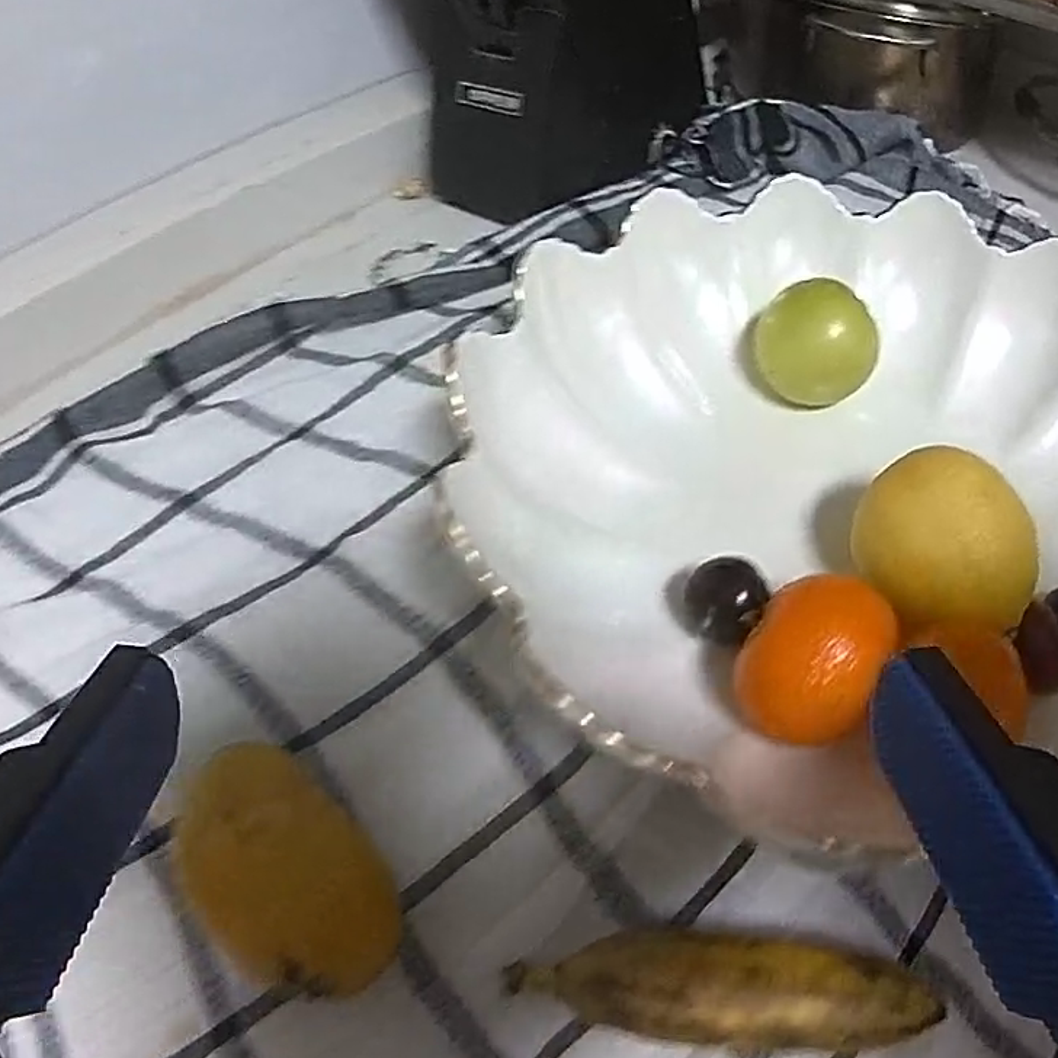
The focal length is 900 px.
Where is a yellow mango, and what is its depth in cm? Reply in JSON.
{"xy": [285, 868], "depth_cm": 18.5}
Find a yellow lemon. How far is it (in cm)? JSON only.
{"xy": [943, 541], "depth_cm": 22.9}
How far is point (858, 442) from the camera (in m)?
0.328
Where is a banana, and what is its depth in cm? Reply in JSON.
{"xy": [725, 988], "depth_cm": 16.7}
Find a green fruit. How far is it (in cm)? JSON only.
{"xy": [813, 342], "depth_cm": 31.9}
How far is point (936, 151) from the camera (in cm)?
51.5
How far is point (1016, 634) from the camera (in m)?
0.238
